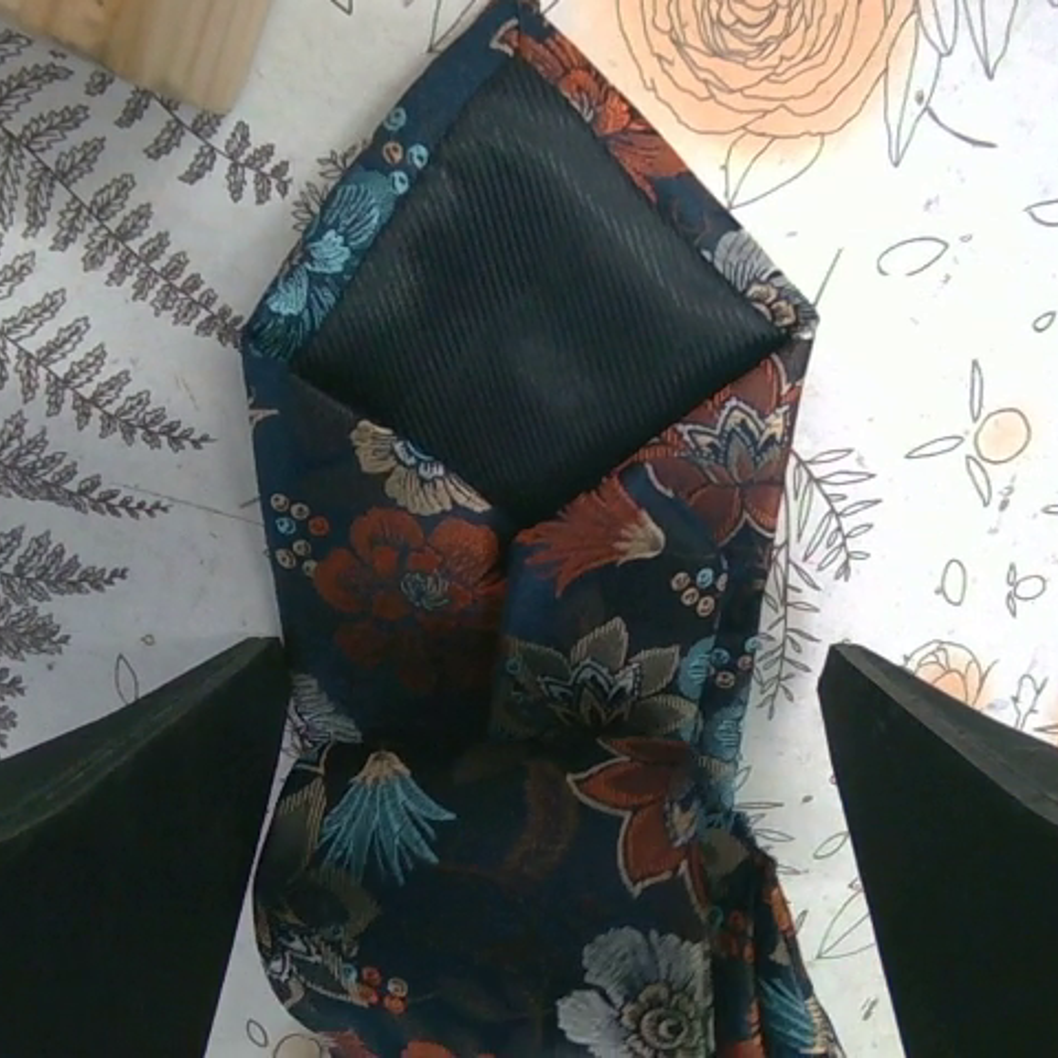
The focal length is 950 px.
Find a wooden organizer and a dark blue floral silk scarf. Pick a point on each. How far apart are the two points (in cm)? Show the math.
Wooden organizer: at (173, 45), depth ≈ 9.2 cm
Dark blue floral silk scarf: at (516, 891), depth ≈ 11.7 cm
Offset in the image plane ≈ 9.7 cm
Depth offset = 11.7 - 9.2 = 2.5 cm
Straight-line distance = √(offset in the image plane² + depth offset²) = √(9.7² + 2.5²) = 10.0 cm
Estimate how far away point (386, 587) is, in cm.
13.2
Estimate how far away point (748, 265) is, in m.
0.132
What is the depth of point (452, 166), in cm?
12.4
